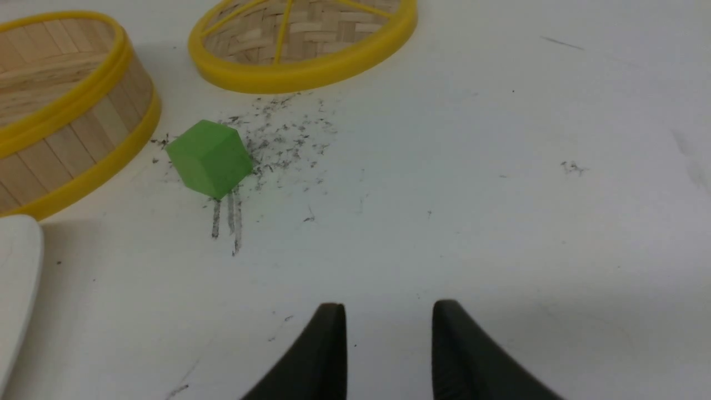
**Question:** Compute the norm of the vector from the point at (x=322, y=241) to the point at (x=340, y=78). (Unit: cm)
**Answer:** It comes to 18.0 cm.

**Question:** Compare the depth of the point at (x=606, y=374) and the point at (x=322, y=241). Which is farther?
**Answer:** The point at (x=322, y=241) is deeper.

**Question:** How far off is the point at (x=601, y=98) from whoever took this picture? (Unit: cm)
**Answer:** Approximately 34.4 cm.

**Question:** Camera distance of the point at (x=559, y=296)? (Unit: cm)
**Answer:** 23.9 cm.

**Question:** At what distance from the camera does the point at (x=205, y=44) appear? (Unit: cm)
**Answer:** Looks like 46.5 cm.

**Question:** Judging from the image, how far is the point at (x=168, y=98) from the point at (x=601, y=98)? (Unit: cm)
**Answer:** The distance is about 34.6 cm.

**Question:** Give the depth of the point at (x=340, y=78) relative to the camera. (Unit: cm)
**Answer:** Somewhere near 41.6 cm.

